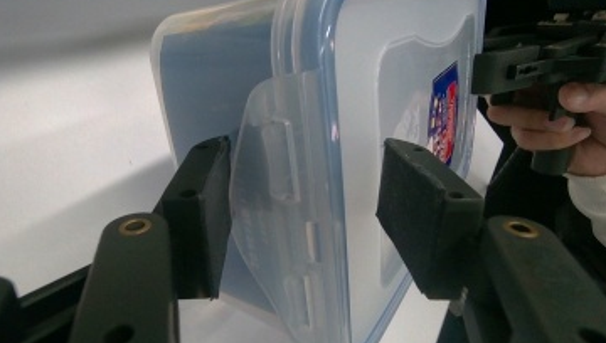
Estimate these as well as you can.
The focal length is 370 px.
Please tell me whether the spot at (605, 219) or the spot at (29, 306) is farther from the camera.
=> The spot at (605, 219)
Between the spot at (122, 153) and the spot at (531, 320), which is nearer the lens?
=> The spot at (531, 320)
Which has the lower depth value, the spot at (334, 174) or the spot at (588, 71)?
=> The spot at (334, 174)
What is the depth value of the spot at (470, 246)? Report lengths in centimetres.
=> Approx. 7.8 centimetres
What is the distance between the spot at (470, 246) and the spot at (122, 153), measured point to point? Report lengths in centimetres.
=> Approx. 15.3 centimetres
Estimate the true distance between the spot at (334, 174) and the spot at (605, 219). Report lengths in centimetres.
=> Approx. 37.9 centimetres
